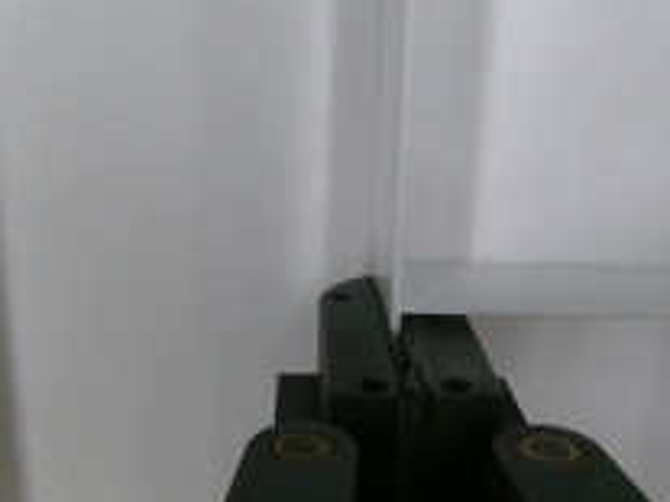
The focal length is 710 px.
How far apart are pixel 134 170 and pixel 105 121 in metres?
0.013

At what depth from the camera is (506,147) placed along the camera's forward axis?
16.5cm

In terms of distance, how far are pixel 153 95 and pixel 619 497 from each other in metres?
0.137

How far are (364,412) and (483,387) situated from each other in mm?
15

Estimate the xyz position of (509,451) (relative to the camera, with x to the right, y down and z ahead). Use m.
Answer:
(0.018, 0.021, 0.073)

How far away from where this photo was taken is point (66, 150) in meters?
0.169

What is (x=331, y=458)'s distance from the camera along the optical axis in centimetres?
7.1

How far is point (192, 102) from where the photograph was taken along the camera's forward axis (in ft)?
0.548

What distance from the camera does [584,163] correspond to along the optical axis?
0.543ft

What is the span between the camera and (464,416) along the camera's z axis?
8.1cm

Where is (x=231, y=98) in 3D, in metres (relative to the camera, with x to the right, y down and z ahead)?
(-0.024, -0.035, 0.167)

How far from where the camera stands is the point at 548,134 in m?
0.165

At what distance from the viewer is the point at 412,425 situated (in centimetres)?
8.5

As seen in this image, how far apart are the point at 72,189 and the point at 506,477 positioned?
135mm

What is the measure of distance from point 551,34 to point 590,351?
0.074 meters

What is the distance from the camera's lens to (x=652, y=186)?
0.166 m

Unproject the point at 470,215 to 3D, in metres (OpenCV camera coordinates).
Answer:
(0.032, -0.008, 0.166)

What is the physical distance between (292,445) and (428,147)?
10.4cm
